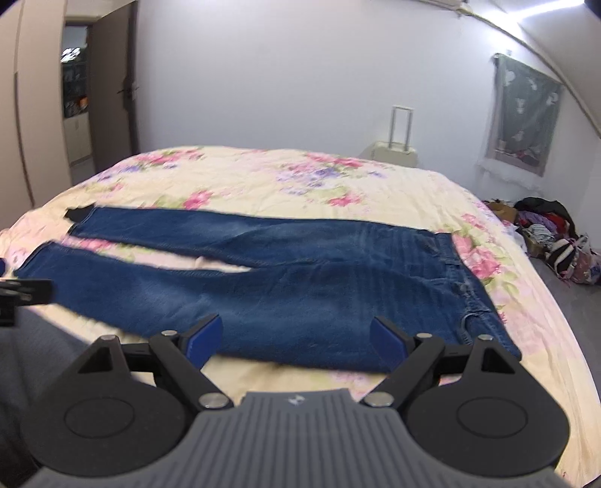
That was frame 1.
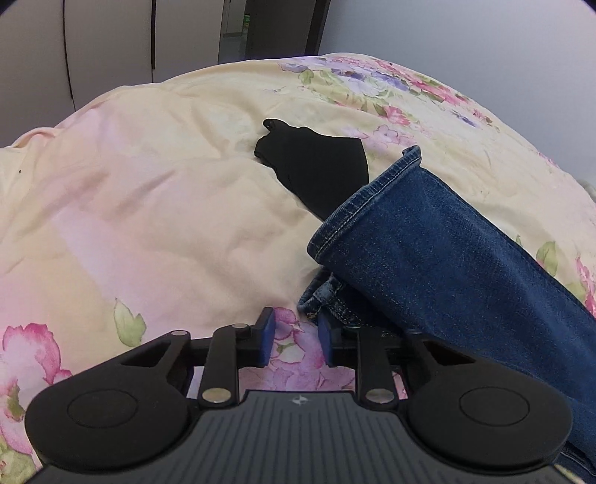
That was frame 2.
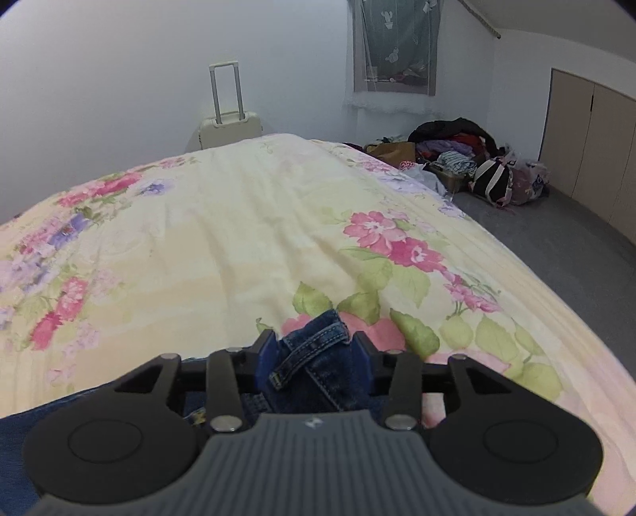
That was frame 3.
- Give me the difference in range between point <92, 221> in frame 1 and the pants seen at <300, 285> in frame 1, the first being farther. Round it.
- about 7 inches
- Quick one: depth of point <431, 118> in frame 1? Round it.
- about 80 inches
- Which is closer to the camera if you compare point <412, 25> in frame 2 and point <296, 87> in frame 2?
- point <296, 87> in frame 2
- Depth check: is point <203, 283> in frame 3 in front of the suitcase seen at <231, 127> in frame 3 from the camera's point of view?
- yes
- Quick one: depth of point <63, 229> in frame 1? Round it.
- about 24 inches
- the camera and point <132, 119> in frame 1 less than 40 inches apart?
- no
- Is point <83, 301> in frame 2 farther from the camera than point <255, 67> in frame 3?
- no
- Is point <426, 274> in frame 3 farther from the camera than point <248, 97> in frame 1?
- no
